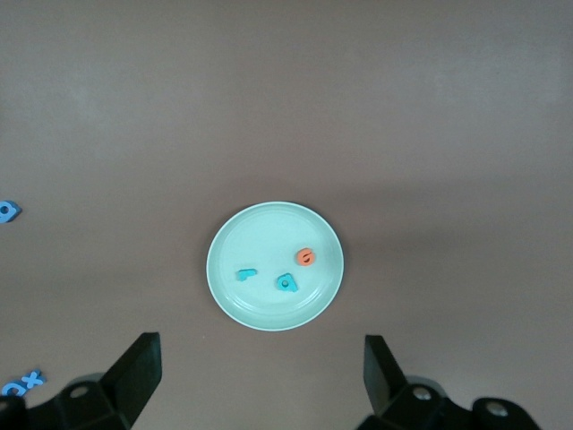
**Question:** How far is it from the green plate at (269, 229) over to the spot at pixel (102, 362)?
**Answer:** They're about 34 centimeters apart.

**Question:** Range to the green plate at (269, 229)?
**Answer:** I'd estimate 51 centimeters.

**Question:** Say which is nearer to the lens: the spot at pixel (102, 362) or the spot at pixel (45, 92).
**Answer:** The spot at pixel (45, 92), by the look of it.

